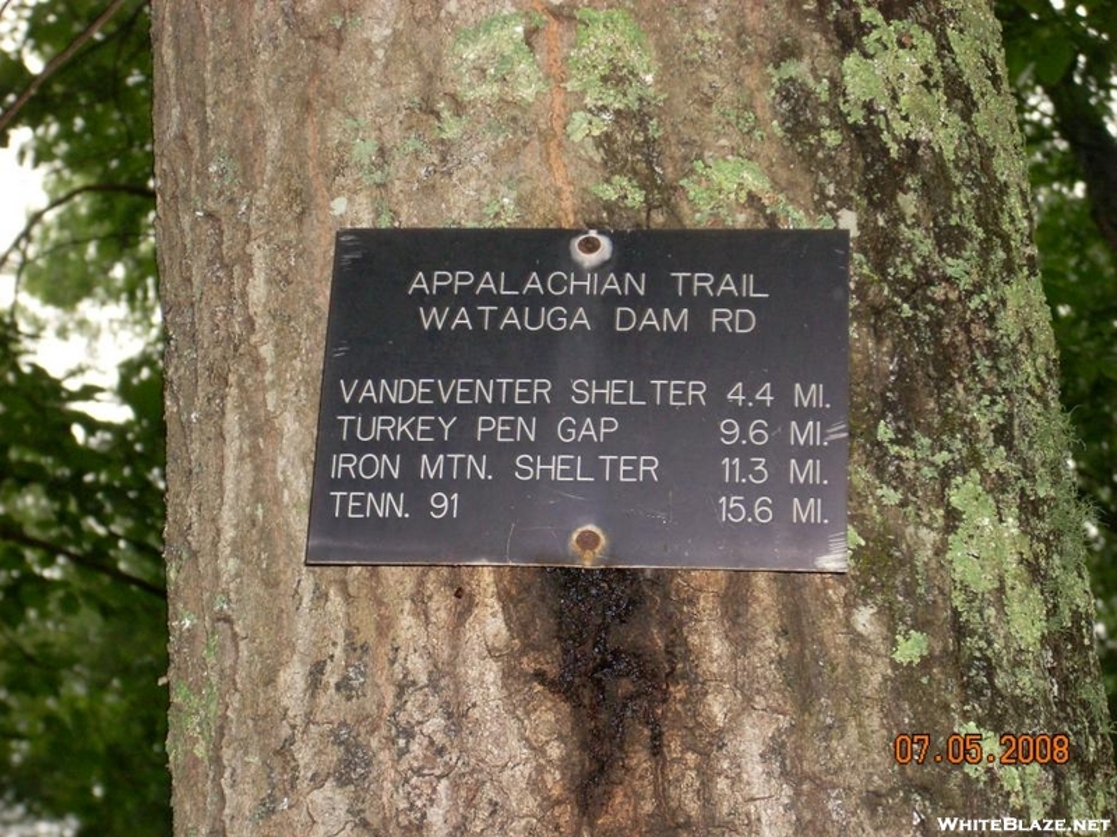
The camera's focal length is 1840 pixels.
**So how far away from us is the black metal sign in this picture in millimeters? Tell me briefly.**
Roughly 855 millimeters.

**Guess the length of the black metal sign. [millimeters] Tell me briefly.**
Around 245 millimeters, longest side.

